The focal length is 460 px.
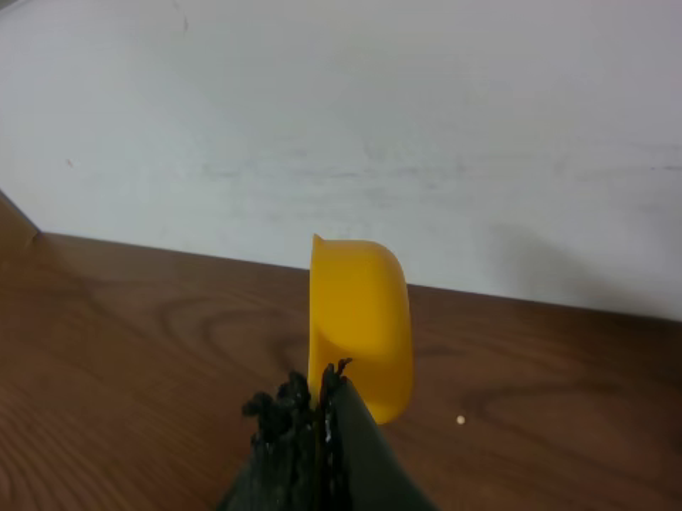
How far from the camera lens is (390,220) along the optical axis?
16.64 inches

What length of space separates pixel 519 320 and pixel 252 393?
0.255 metres

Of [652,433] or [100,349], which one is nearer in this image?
[652,433]

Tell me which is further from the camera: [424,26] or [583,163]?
[583,163]

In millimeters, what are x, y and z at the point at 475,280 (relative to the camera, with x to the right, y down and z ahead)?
(121, 23, 434)

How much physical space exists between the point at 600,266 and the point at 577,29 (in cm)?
18.3

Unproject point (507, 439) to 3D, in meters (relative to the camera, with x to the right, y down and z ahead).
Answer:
(0.120, 0.133, 0.345)

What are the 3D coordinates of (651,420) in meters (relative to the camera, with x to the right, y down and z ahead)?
(0.208, 0.111, 0.327)

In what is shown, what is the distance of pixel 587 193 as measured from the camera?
32.5cm

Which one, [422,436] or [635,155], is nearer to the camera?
[635,155]

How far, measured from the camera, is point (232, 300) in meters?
0.551

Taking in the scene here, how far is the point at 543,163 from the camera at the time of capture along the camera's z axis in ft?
1.054

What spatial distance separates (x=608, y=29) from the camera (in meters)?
0.250

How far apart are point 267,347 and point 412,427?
177 mm

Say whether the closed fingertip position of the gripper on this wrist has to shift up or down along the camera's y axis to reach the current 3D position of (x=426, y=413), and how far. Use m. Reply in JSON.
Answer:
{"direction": "down", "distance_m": 0.093}

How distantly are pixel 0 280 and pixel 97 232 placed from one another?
0.788ft

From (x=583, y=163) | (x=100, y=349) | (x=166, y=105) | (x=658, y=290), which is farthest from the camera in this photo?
(x=100, y=349)

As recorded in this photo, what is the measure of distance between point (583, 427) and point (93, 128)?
0.570 meters

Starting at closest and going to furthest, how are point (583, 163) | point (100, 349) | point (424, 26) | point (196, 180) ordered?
1. point (424, 26)
2. point (583, 163)
3. point (196, 180)
4. point (100, 349)

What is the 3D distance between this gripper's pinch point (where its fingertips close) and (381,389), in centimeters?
2.3

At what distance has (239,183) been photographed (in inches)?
18.79

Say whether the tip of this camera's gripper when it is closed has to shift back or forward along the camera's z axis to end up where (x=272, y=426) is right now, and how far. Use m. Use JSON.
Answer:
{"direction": "back", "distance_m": 0.017}

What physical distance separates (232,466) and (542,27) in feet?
1.300

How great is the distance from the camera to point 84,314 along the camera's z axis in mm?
637

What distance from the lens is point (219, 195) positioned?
0.507 meters

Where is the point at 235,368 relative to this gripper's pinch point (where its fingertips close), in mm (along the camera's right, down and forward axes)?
(-103, 83, 380)

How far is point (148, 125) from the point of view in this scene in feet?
1.542
